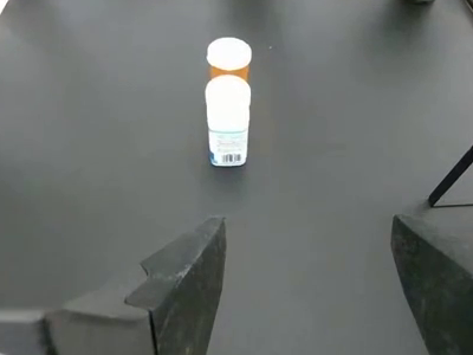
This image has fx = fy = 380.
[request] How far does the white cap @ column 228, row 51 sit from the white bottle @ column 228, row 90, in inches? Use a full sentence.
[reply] The straight-line distance between the white bottle @ column 228, row 90 and the white cap @ column 228, row 51 is 3.3 inches.
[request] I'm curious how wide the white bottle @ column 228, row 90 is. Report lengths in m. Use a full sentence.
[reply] Side to side, the width of the white bottle @ column 228, row 90 is about 0.037 meters.
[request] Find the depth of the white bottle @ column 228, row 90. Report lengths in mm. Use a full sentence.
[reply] The z-distance from the camera to the white bottle @ column 228, row 90 is 338 millimeters.
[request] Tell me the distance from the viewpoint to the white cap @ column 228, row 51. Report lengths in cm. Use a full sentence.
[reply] Measured from the camera, the white cap @ column 228, row 51 is 40.1 centimeters away.
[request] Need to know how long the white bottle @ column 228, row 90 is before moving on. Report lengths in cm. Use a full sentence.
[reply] The actual length of the white bottle @ column 228, row 90 is close to 9.2 centimeters.
